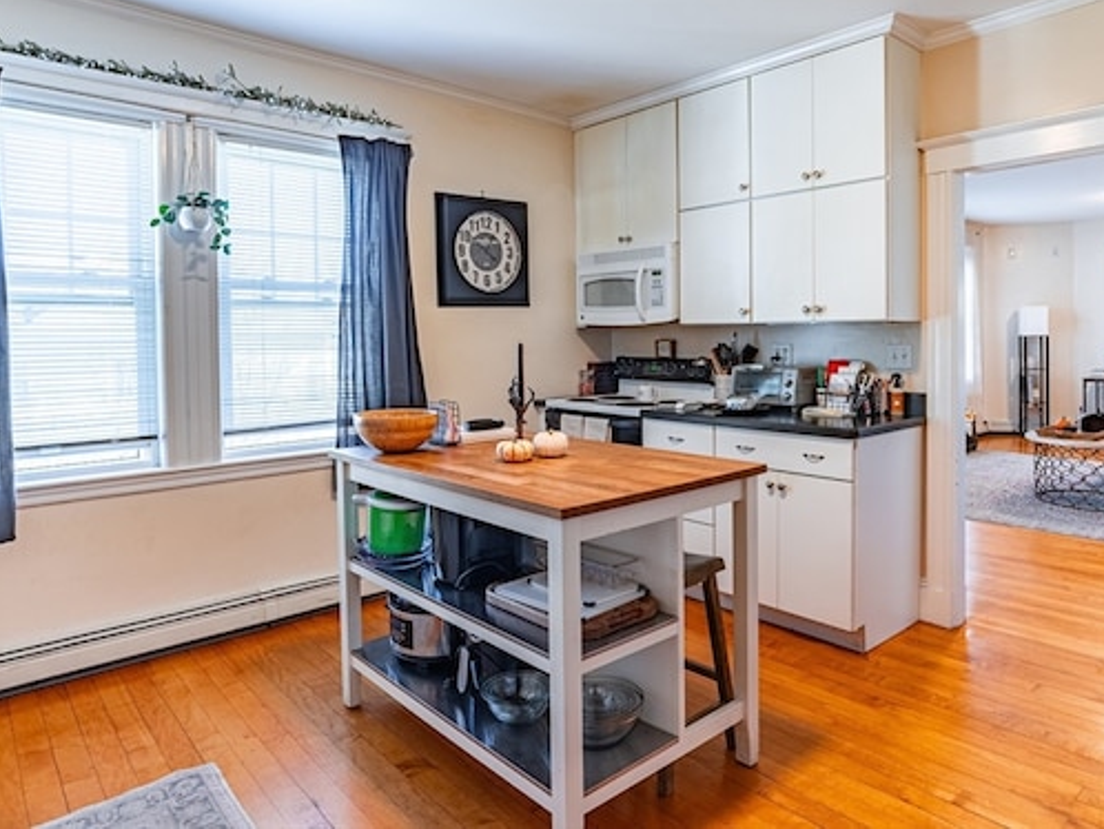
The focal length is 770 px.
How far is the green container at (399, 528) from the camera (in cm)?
253.3
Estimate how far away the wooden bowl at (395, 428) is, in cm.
254.4
